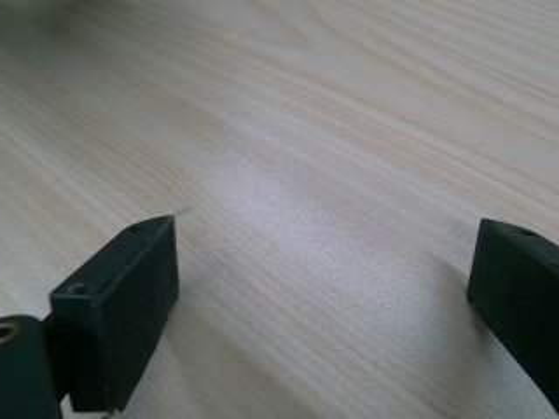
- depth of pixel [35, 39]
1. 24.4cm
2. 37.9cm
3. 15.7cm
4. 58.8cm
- 3
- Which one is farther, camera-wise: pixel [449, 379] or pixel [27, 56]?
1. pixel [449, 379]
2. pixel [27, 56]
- 2
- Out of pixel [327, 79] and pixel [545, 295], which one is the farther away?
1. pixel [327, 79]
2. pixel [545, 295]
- 1
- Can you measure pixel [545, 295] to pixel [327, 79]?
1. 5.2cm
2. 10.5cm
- 2
